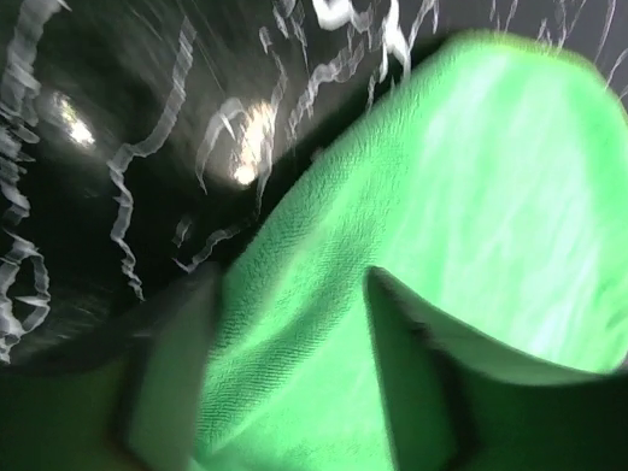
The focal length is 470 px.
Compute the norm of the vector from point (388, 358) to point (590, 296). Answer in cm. 32.6 centimeters
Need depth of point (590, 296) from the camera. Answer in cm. 37.9 centimeters
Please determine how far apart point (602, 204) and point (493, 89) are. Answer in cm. 16.5 centimeters
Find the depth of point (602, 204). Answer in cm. 31.1 centimeters
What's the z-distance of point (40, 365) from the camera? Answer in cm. 6.8 centimeters
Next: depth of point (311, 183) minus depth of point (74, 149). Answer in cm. 4.2 centimeters
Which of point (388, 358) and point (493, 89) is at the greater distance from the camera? Point (493, 89)
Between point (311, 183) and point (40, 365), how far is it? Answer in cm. 10.2 centimeters
